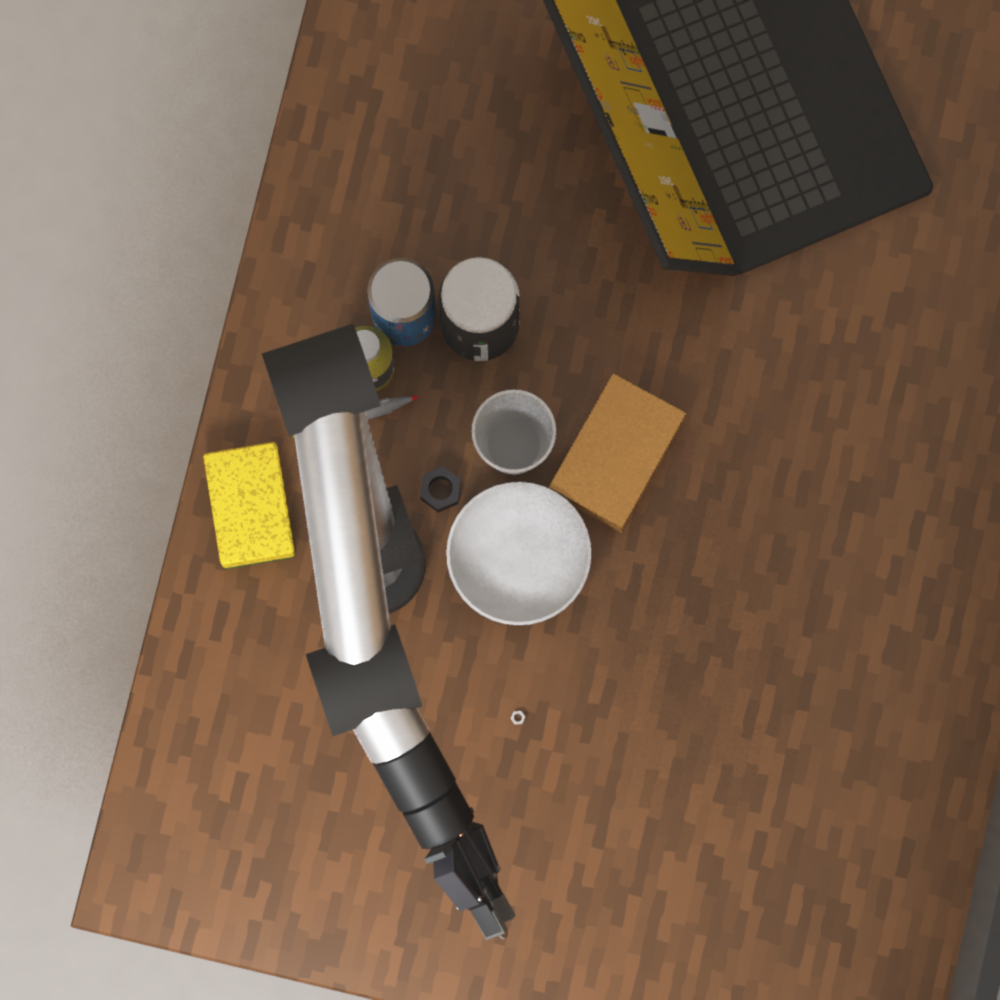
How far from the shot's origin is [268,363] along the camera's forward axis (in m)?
3.57

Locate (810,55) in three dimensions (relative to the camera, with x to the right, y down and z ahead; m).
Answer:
(0.319, -0.457, 4.167)

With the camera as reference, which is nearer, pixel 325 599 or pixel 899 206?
pixel 325 599

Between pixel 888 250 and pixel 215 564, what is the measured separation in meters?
0.76

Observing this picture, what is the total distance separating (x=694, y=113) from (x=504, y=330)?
0.33 meters

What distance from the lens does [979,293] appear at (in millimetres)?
4137

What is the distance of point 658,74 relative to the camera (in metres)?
4.17

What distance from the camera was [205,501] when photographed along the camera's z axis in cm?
410.4

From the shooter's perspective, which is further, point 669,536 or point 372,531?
point 669,536

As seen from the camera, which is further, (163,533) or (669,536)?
(163,533)

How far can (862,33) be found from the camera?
4.17 m

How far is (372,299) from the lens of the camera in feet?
13.17

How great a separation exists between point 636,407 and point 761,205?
25.1 cm

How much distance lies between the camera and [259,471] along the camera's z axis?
407.5cm

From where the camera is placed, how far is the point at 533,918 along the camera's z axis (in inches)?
158.78

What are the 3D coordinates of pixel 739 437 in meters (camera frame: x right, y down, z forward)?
(0.243, -0.063, 4.113)

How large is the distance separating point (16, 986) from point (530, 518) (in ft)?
3.30

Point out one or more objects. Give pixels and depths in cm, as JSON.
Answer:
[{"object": "bowl", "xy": [518, 553], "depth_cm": 409.0}, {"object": "cup", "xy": [513, 431], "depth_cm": 411.1}]
